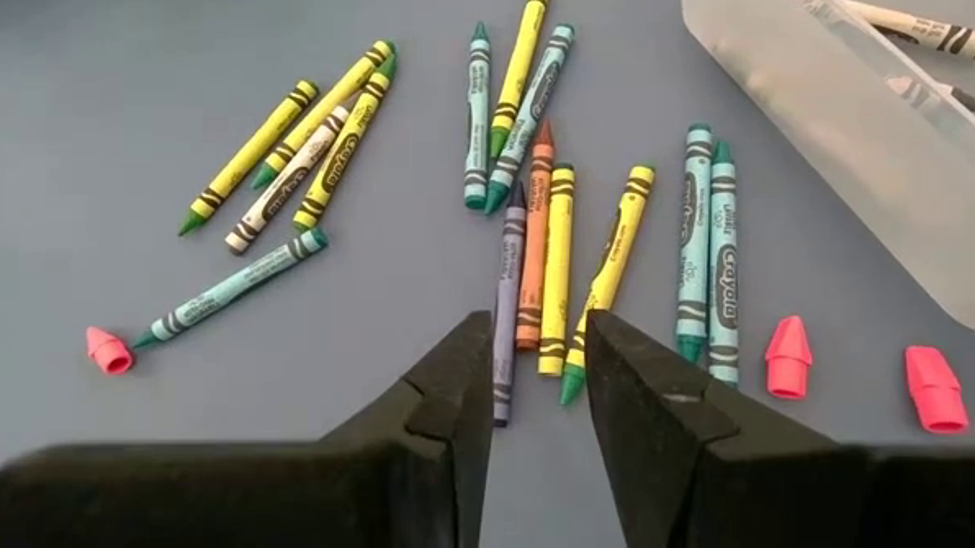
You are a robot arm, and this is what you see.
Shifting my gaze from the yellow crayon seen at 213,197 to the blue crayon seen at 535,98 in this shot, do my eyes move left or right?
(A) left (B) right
(B)

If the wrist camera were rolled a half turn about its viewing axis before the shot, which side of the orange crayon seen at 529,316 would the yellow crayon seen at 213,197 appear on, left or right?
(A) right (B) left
(A)

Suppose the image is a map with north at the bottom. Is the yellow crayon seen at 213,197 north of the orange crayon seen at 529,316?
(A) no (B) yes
(A)

